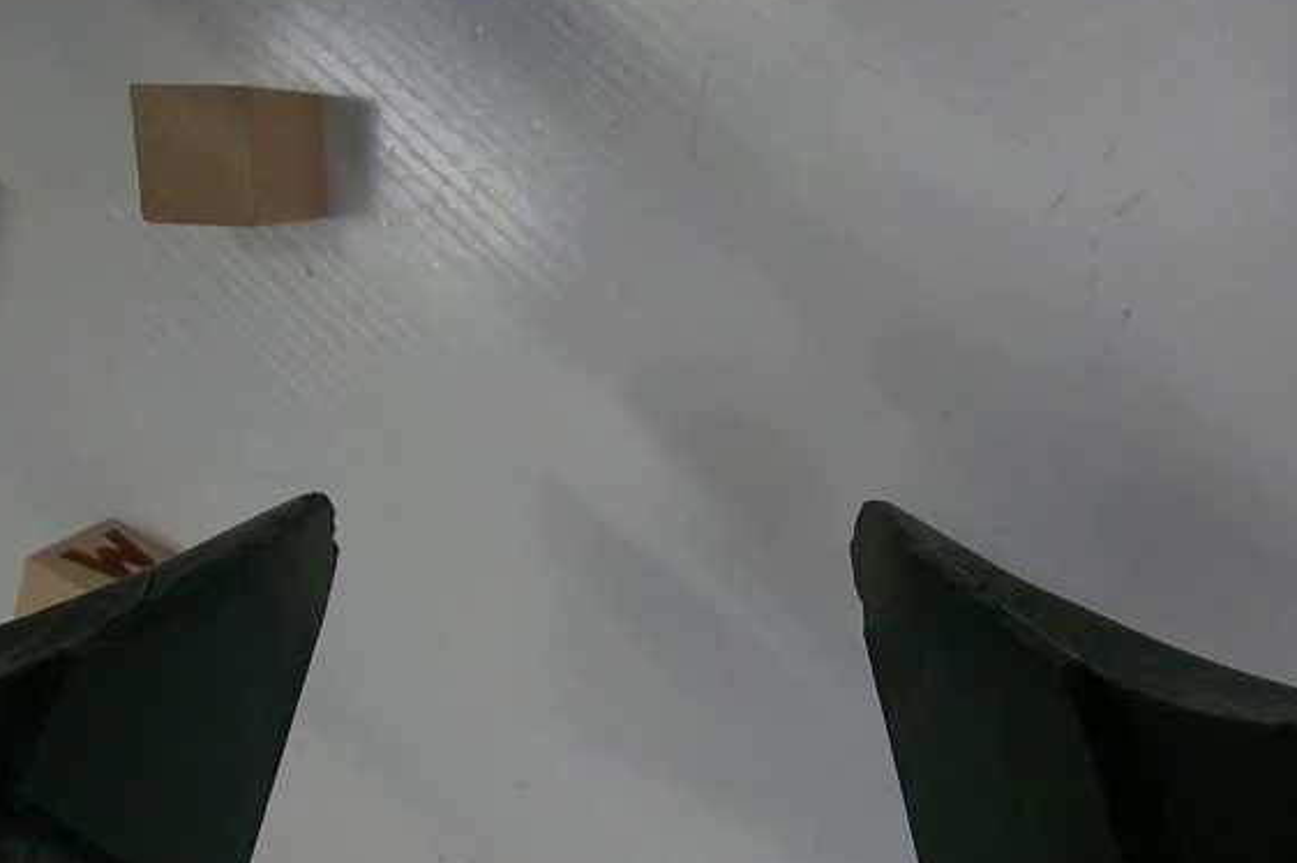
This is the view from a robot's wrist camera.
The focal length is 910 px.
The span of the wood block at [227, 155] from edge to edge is 4.0 cm.
